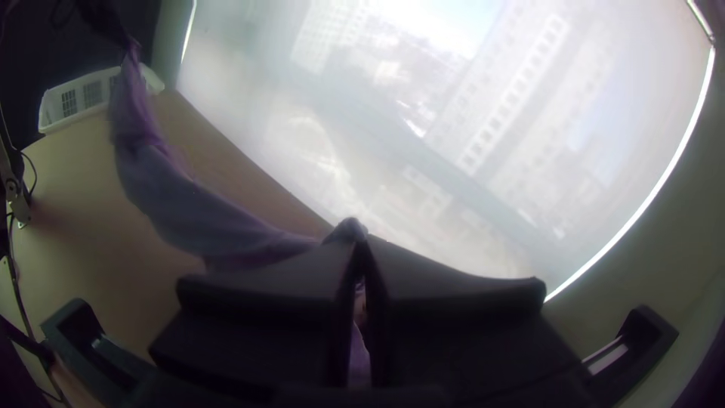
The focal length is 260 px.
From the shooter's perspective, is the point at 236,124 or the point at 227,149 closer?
the point at 227,149

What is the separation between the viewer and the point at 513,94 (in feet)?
1.717

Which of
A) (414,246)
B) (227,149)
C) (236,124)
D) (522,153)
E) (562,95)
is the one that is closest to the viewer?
(562,95)

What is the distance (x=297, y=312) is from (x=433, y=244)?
791mm

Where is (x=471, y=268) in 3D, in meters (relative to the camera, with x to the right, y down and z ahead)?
(0.345, 0.304, 0.738)

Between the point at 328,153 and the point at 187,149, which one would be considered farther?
the point at 328,153

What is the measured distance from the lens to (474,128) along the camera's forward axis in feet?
1.958

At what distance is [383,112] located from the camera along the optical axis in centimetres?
69.0

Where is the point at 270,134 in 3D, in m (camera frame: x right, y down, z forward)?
(-0.338, -0.140, 0.902)

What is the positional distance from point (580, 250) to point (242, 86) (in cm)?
129.3

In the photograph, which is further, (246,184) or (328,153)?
(328,153)

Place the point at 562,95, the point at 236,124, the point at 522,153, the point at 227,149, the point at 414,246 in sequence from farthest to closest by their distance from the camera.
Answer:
1. the point at 236,124
2. the point at 414,246
3. the point at 227,149
4. the point at 522,153
5. the point at 562,95

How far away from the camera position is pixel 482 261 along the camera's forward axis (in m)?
0.710

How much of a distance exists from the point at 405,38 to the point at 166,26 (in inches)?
57.16

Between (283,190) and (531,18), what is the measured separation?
2.482ft

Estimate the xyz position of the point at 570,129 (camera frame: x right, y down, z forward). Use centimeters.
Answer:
(50.7, -10.7, 47.9)

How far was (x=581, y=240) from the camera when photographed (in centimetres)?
53.9

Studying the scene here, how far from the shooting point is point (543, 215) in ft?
1.906

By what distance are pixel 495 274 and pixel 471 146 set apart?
42.7cm

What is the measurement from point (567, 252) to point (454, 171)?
17.69 inches

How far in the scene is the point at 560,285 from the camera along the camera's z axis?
1.988 feet

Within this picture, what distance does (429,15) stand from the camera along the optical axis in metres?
0.540

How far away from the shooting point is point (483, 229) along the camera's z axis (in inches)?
26.63
